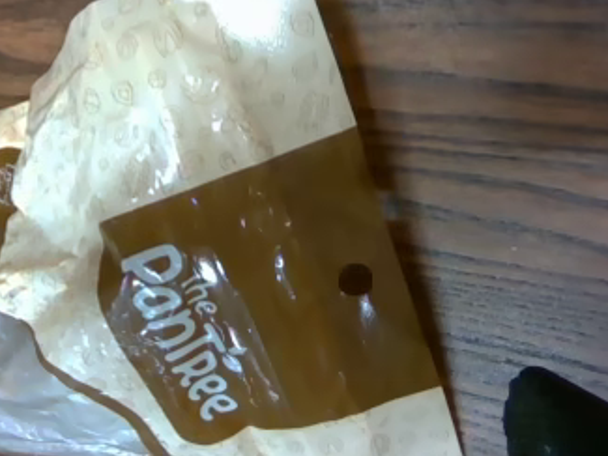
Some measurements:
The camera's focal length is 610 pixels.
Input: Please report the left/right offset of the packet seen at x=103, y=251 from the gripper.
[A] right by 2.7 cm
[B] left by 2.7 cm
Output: B
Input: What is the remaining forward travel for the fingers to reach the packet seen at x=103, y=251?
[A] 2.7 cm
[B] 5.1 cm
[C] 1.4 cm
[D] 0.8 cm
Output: B
